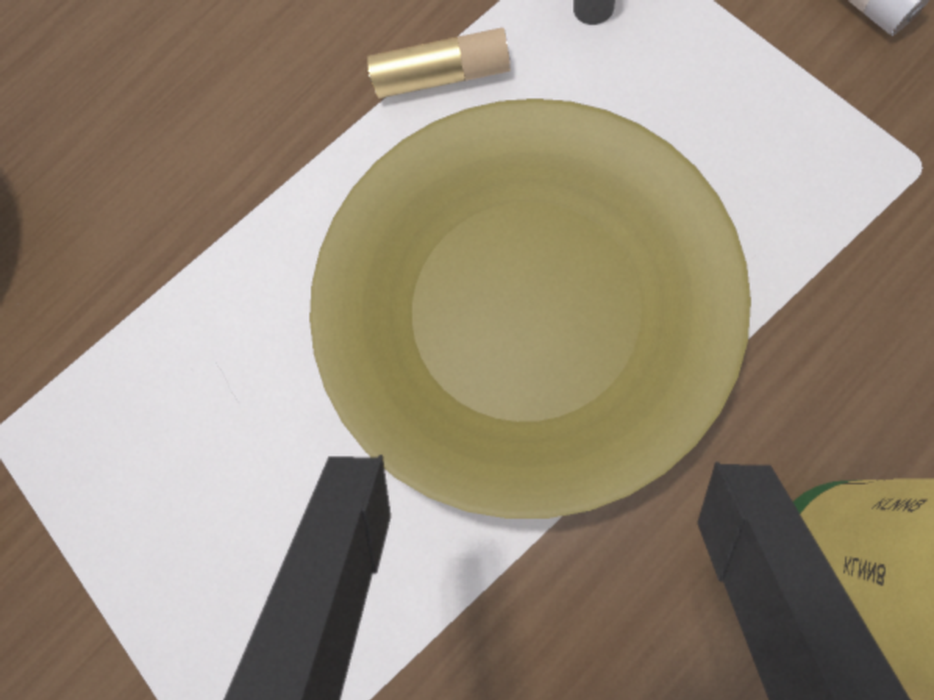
[INFO] sideways move to the battery located at (439, 63): Left 42 mm.
[INFO] the battery located at (439, 63) distance along gripper axis: 193 mm.
[INFO] closer to gripper tips (point (452, 39), the plate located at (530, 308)): The plate.
[INFO] point (272, 139) sideways distance from gripper: Left 127 mm.
[INFO] range to point (530, 122) from gripper tips: 173 mm.
